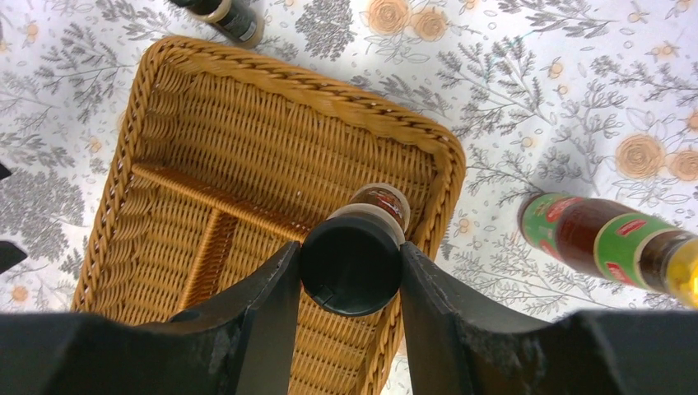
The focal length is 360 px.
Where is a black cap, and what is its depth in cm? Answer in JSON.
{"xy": [350, 253], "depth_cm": 13.3}
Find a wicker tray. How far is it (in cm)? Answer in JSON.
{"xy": [255, 140], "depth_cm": 35.4}
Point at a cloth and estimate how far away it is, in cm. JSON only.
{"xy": [556, 80], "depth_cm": 31.9}
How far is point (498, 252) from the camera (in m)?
0.338
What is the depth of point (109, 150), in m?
0.385
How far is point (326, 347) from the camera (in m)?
0.360
